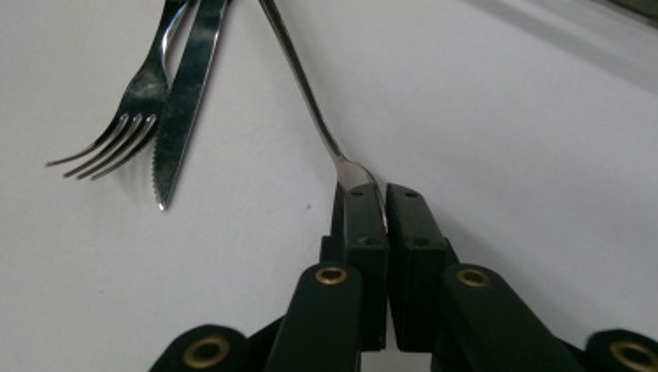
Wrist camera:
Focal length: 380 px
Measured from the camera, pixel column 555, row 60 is fifteen centimetres away.
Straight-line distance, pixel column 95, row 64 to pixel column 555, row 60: twenty centimetres.
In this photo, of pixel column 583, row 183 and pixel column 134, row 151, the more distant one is pixel column 134, row 151.
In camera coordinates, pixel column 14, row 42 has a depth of twenty centimetres.
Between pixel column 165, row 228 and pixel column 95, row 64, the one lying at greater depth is pixel column 95, row 64.
